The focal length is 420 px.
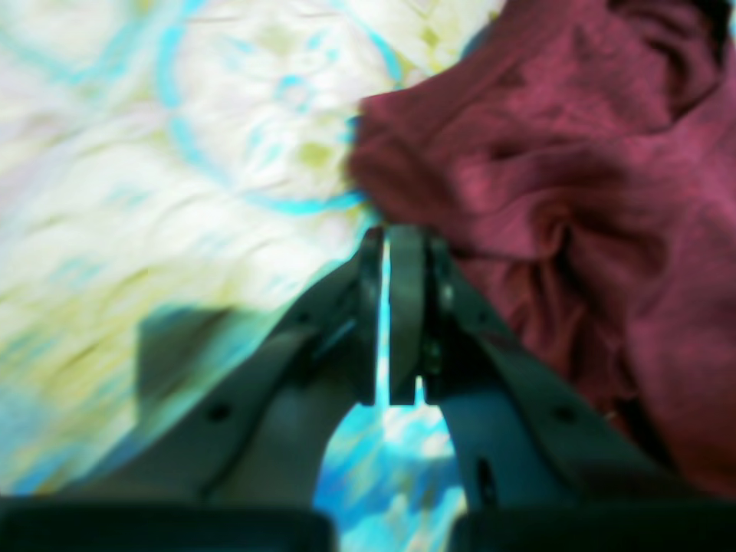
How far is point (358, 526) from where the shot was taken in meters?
0.16

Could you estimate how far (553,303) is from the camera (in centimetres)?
17.4

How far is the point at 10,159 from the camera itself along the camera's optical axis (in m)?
0.14

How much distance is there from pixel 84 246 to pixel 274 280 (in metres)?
0.06

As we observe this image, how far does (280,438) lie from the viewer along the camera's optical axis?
2.77 inches

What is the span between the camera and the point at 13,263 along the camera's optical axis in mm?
134

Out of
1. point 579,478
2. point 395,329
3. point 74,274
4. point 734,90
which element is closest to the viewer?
point 579,478

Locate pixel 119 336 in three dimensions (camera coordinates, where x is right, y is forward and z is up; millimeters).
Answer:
(-80, 142, -20)

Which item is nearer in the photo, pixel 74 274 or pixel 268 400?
pixel 268 400

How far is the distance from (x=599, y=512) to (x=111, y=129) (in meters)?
0.16

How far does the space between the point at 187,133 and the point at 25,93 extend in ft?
0.15

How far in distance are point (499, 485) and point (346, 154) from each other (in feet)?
0.42

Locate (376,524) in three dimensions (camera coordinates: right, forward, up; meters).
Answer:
(0.003, 0.162, -0.098)

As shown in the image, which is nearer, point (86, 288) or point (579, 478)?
point (579, 478)

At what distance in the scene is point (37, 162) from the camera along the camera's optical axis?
13.7 cm

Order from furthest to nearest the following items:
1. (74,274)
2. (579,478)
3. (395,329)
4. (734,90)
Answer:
1. (734,90)
2. (74,274)
3. (395,329)
4. (579,478)

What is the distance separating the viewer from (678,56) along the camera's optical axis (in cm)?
20.5

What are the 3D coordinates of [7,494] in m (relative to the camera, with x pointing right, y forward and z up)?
(-0.109, 0.132, -0.066)

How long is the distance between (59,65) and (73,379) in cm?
9.9

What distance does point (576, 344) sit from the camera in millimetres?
178

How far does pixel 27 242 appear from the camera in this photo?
135 mm

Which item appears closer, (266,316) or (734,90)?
(266,316)
